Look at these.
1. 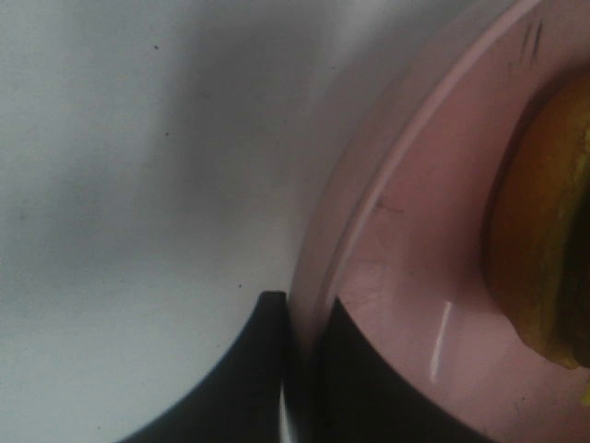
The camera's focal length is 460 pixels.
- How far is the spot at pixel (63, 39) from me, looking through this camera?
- Roughly 11.7 centimetres.
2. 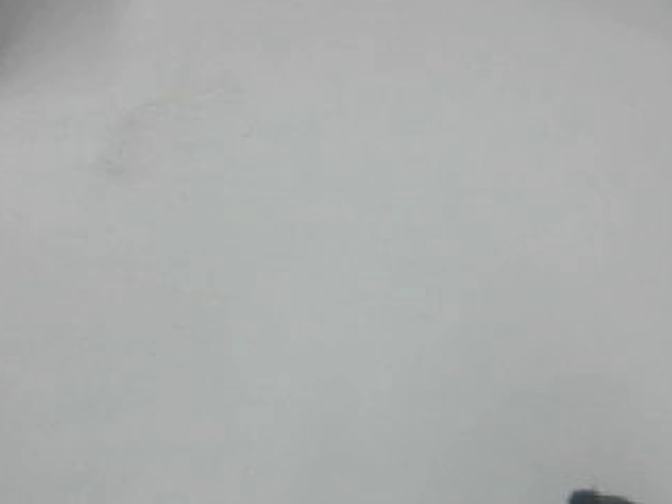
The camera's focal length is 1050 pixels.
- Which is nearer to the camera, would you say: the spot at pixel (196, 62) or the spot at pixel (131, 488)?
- The spot at pixel (131, 488).
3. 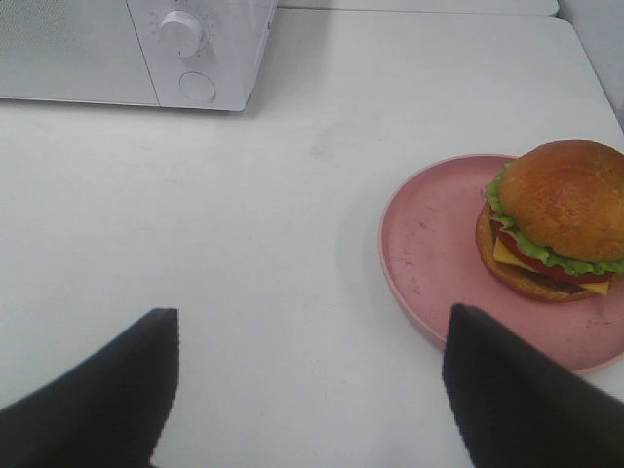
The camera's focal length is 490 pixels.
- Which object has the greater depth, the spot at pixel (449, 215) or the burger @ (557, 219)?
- The spot at pixel (449, 215).
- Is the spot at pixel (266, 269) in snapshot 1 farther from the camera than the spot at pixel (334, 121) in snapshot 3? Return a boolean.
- False
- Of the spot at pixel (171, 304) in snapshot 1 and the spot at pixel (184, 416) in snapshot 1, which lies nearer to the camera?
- The spot at pixel (184, 416) in snapshot 1.
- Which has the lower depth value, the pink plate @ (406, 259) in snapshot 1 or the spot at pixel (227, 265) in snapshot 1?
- The pink plate @ (406, 259) in snapshot 1.
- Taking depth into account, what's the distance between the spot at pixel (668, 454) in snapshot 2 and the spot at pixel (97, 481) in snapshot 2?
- Roughly 21.3 centimetres.
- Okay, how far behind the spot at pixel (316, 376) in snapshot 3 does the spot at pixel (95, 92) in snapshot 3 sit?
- Roughly 17.5 centimetres.
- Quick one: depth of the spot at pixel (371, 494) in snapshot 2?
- Roughly 37.8 centimetres.
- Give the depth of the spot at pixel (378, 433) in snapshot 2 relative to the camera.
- Roughly 39.7 centimetres.
